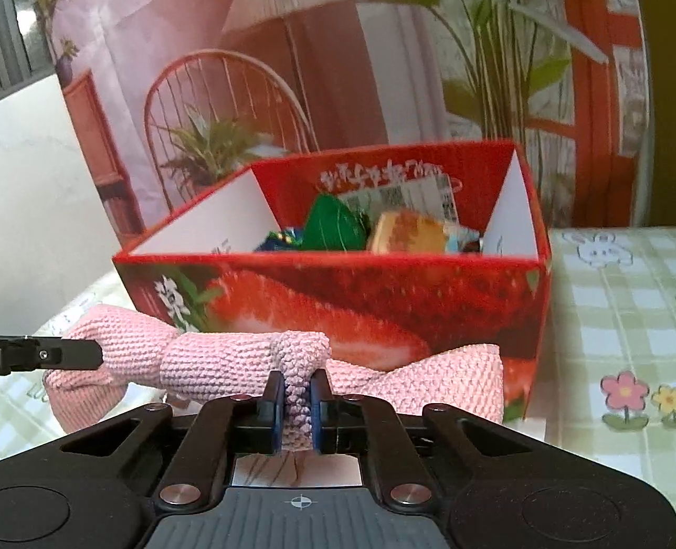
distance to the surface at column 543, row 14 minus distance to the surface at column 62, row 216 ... -63.1 cm
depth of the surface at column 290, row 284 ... 22.5 cm
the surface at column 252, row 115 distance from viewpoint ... 61.8 cm
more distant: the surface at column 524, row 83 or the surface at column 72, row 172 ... the surface at column 72, row 172
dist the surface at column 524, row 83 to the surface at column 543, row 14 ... 10.8 cm
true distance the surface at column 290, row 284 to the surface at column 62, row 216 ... 116.9 cm
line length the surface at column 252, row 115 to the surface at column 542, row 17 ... 48.8 cm
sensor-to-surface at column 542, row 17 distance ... 38.2 cm
